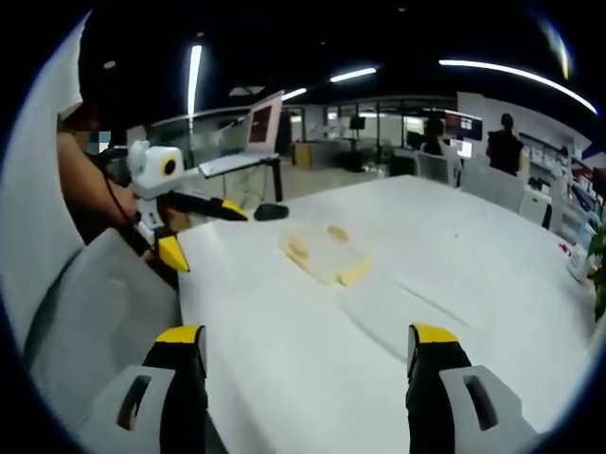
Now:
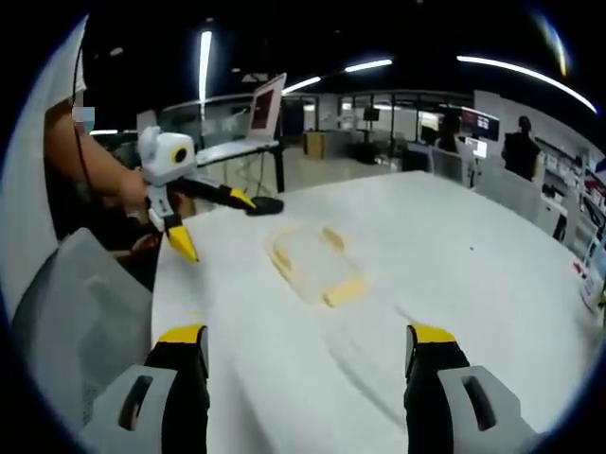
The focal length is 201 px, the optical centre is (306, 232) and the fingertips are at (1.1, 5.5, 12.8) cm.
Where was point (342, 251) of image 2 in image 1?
[347, 243]
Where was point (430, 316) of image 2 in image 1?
[429, 290]
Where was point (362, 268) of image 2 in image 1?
[366, 255]
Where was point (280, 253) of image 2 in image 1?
[296, 246]
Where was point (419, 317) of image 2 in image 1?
[422, 291]
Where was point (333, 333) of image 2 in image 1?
[349, 305]
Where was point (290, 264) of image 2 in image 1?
[306, 254]
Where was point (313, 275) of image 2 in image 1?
[326, 263]
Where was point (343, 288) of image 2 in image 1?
[351, 271]
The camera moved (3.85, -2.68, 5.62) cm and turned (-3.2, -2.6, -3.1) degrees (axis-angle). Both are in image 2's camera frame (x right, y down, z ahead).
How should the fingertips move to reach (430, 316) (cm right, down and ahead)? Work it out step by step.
Match in image 1: (429, 290)
Lens distortion: too large to triangulate
Depth ≈ 21.5 cm
Right of the camera ≈ 16.7 cm
Down from the camera ≈ 11.3 cm
From the fingertips = (right, down, depth) − fingertips = (16.7, 11.3, 21.5) − (1.1, 5.5, 12.8) = (15.6, 5.8, 8.7) cm
Would closing now pinch that exact spot? no
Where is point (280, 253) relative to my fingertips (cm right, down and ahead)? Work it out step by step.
Match in image 1: (296, 246)
Lens distortion: small
Corrected for the turn = (296, 246) rotated by (3.2, 2.6, 3.1) degrees = (305, 234)
Shift in x = 305 − 280 = 25 px
Pixels from centre = 305 − 306 = -1 px
Depth = (focal length × move right − pixels from centre × move ahead) ÷ shift = (201 × 3.85 − (-1) × 5.62) ÷ 25 = (773.85 − (-5.62)) ÷ 25 = 779.47 ÷ 25 = 31.2 cm
Right of the camera = (x − centre x) × depth ÷ focal length = (280 − 306) × 31.2 ÷ 201 = -4.0 cm
Down from the camera = (y − centre y) × depth ÷ focal length = (253 − 232) × 31.2 ÷ 201 = 3.3 cm
From the fingertips = (right, down, depth) − fingertips = (-4.0, 3.3, 31.2) − (1.1, 5.5, 12.8) = (-5.1, -2.2, 18.4) cm
Would closing now pinch that exact spot? no
